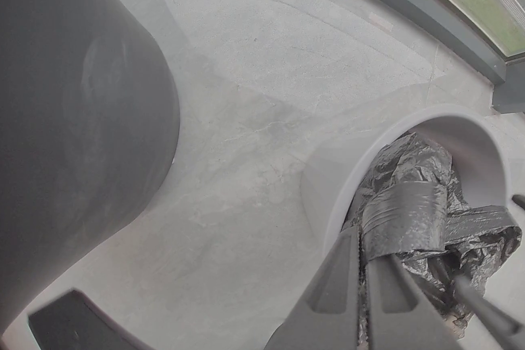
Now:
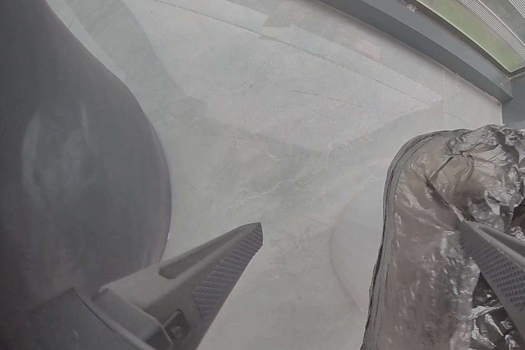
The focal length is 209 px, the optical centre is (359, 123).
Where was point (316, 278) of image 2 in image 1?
[293, 211]
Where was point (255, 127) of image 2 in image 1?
[256, 75]
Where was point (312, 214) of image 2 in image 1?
[296, 153]
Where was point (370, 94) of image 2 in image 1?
[362, 57]
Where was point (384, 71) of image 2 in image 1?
[378, 38]
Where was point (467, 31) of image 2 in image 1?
[467, 10]
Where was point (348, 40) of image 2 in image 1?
[348, 6]
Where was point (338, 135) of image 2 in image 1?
[327, 89]
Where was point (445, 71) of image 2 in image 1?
[440, 46]
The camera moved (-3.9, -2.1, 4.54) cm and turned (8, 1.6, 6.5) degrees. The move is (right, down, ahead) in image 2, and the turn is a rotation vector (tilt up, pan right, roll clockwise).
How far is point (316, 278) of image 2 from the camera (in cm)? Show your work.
Same point in image 1: (293, 211)
Lens distortion: too large to triangulate
Depth by eye ~ 26.0 cm
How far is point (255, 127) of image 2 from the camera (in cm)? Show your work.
Same point in image 1: (256, 75)
Lens distortion: too large to triangulate
Depth by eye ~ 28.0 cm
